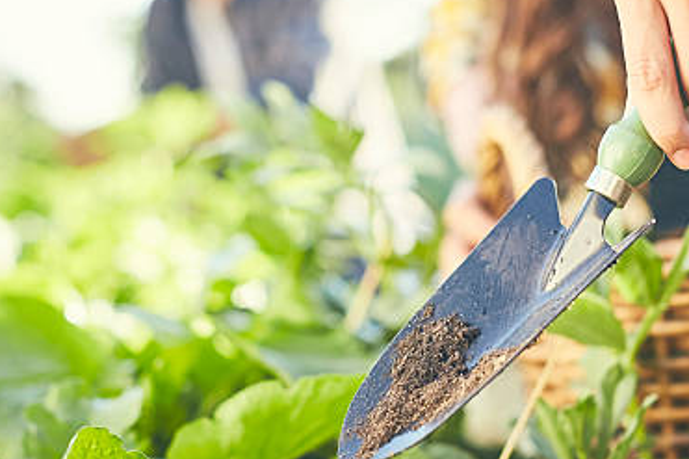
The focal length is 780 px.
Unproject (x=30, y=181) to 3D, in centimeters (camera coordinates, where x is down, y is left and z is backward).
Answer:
(-10, 63, -161)

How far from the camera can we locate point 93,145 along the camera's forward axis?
267 cm

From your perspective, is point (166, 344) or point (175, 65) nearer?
point (166, 344)

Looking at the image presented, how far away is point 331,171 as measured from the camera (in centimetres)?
76

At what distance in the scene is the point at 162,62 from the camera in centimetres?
302

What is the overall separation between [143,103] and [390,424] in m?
2.26

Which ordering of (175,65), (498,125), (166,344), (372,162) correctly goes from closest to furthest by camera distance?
1. (166,344)
2. (498,125)
3. (372,162)
4. (175,65)

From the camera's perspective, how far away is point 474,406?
2.81 ft

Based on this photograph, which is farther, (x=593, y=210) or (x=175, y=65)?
(x=175, y=65)

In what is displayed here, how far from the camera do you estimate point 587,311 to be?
0.47 m

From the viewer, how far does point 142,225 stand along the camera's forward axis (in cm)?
106

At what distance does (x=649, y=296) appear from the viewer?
508mm

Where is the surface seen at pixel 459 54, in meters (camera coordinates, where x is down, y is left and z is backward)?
(-0.35, -0.23, -1.53)

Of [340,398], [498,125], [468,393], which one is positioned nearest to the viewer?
[468,393]

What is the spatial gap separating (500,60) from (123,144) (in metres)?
1.41

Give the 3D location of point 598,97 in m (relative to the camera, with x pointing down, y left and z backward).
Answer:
(-0.22, -0.42, -1.25)

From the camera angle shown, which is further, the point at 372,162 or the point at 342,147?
the point at 372,162

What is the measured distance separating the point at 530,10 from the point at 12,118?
343 cm

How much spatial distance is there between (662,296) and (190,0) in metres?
2.77

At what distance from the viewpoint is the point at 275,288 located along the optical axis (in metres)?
0.77

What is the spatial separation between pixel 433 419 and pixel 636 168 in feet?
0.55

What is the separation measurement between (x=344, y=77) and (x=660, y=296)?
7.61ft

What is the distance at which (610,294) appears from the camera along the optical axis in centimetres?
52
